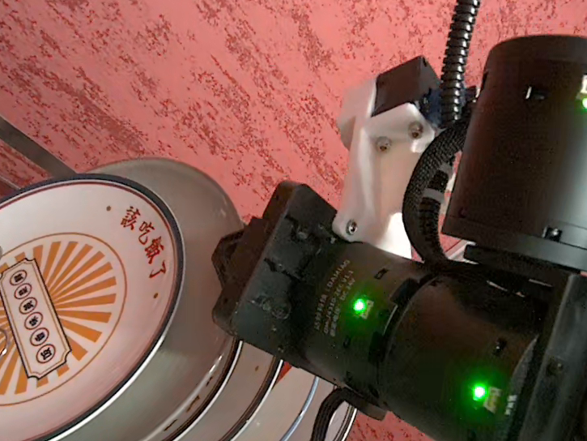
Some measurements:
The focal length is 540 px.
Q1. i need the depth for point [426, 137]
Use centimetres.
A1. about 23.8 cm

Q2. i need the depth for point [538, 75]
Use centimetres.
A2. about 16.2 cm

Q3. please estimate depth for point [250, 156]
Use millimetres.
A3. about 628 mm

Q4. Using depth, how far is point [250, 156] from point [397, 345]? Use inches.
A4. about 18.3 in

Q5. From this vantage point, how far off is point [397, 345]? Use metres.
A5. about 0.182 m

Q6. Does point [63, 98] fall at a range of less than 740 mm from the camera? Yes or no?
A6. yes

